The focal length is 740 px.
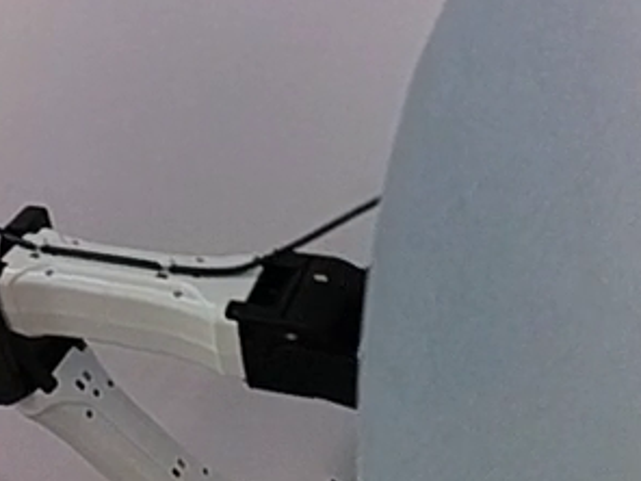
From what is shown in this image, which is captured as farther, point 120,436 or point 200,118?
point 200,118

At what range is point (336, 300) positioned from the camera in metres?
0.42

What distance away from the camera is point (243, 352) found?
1.400 ft

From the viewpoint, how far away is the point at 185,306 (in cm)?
42.7

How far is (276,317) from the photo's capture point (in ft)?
1.36

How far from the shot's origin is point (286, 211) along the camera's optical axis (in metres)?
0.81

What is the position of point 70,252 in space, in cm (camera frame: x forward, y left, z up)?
(46.5, 16.3, -0.8)

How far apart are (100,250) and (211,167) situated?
0.34m

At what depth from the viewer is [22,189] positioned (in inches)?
30.25

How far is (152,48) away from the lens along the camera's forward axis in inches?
30.41

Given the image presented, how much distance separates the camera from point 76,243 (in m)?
0.48

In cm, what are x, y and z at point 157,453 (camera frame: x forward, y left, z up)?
(55.4, 12.8, -16.7)

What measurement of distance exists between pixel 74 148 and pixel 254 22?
23.9 cm

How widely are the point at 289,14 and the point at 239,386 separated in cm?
41.6

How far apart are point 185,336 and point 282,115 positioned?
0.41 m
